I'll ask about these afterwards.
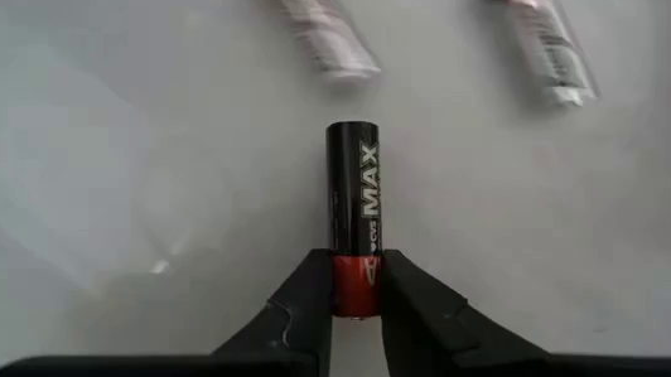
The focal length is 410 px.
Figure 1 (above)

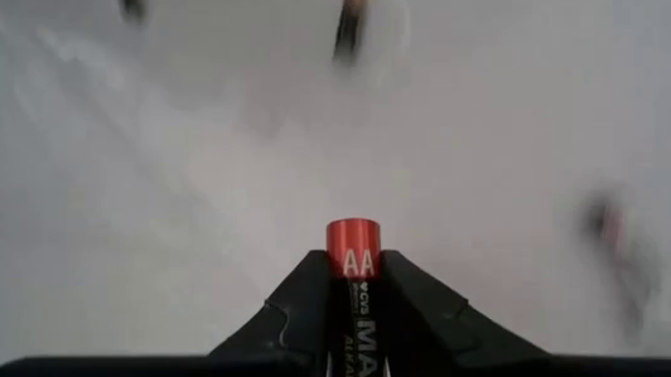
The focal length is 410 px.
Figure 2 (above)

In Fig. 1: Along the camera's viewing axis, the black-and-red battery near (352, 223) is 98 mm out.
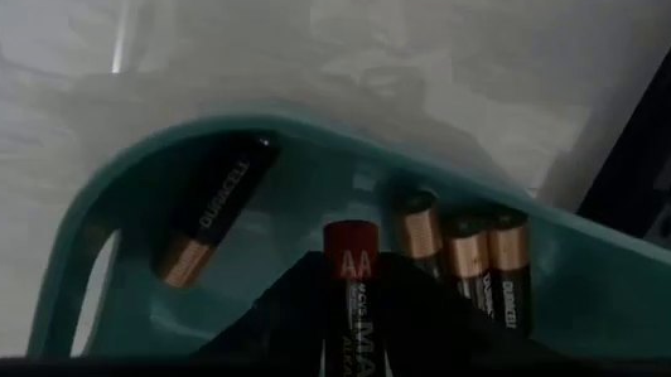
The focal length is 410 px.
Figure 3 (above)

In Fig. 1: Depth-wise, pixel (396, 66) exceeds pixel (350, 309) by 35 mm.
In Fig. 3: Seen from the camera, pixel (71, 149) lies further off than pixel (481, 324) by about 44 mm.
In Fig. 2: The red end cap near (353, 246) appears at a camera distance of 93 mm.
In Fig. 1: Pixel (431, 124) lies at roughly 127 mm from the camera.
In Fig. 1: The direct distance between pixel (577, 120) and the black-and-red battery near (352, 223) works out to 85 mm.
